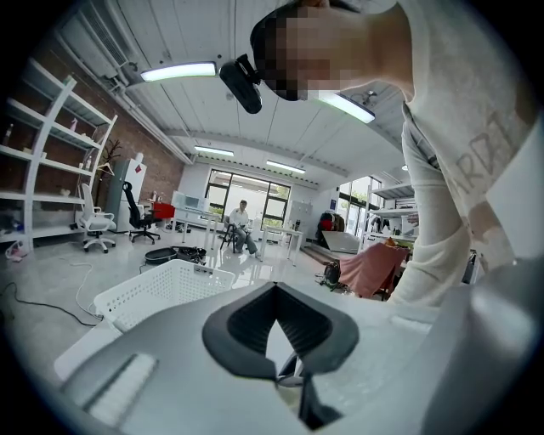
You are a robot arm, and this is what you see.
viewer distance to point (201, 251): 208 cm
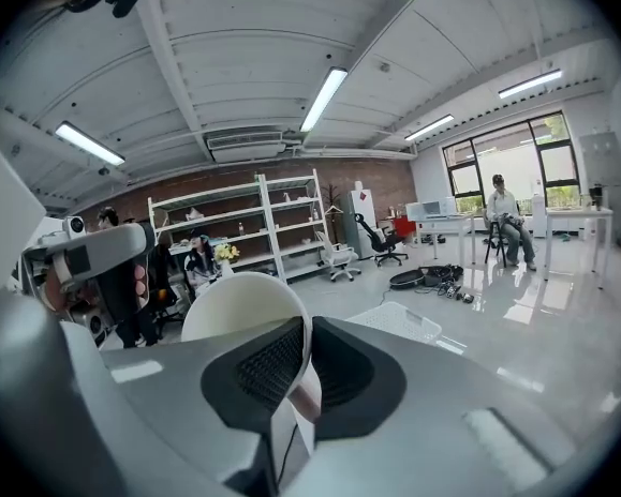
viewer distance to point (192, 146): 226 cm
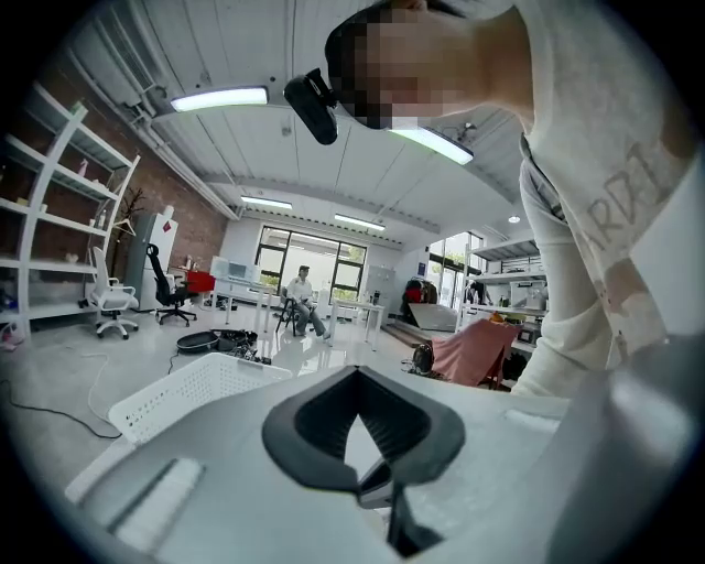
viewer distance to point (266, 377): 39 cm
